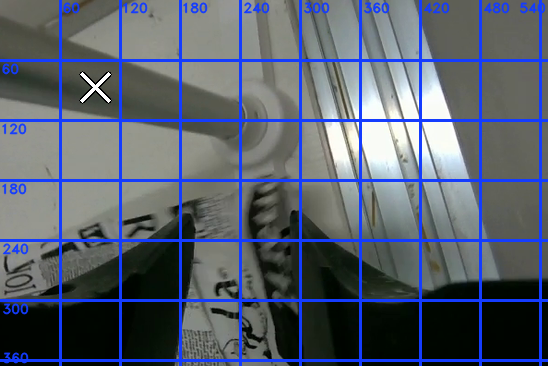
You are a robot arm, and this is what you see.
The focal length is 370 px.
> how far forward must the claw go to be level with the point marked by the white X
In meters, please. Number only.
0.020
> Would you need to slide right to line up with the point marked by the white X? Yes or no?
no
